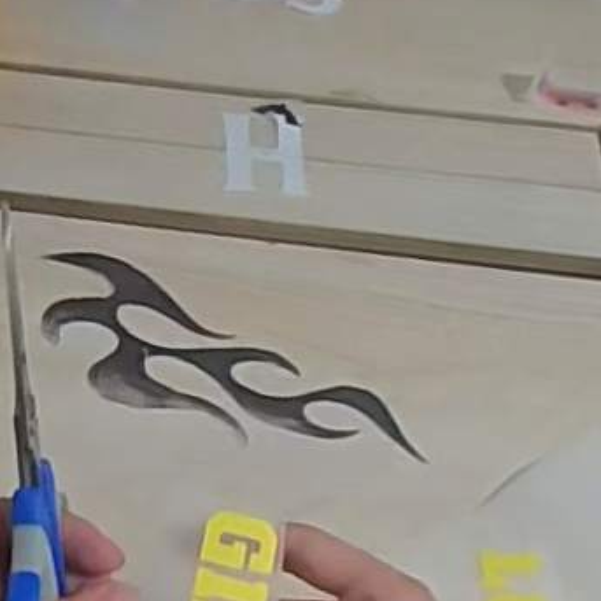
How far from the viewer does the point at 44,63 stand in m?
0.73

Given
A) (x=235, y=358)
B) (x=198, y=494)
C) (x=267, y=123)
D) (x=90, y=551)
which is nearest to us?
(x=90, y=551)

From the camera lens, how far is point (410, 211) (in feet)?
2.26

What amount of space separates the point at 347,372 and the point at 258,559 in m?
0.21

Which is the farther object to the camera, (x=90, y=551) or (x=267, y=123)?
(x=267, y=123)

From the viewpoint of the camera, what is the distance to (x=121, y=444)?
52.3 cm

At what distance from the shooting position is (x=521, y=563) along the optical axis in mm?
521

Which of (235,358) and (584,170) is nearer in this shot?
(235,358)

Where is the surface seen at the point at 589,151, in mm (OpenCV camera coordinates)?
(197, -103, 743)

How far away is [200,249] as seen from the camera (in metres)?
0.64

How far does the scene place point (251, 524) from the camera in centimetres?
39.6

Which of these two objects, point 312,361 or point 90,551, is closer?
point 90,551

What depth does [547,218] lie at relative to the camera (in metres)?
0.70

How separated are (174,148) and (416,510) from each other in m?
0.30

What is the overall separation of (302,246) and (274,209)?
0.04 m

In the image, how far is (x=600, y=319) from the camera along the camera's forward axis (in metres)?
0.64

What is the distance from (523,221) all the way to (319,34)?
0.23 m

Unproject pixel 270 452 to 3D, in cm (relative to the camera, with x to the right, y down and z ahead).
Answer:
(-1.7, 8.1, 54.0)

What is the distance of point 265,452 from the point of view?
1.769ft

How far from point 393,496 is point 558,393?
0.391ft

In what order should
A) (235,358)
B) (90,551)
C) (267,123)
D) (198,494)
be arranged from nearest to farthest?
(90,551) < (198,494) < (235,358) < (267,123)

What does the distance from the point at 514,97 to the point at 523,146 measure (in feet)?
0.17

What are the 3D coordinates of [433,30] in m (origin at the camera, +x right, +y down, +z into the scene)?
(0.100, -0.207, 0.811)
